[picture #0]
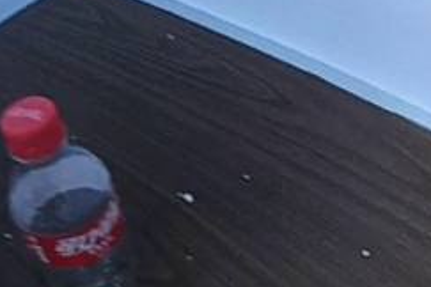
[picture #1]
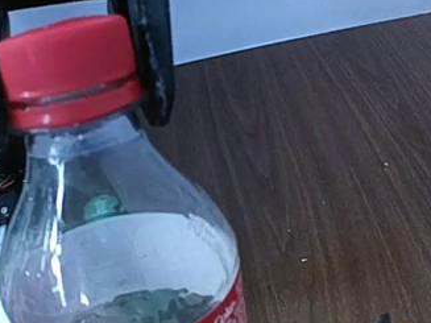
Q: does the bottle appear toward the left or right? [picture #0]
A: Left
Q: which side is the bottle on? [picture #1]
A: Left
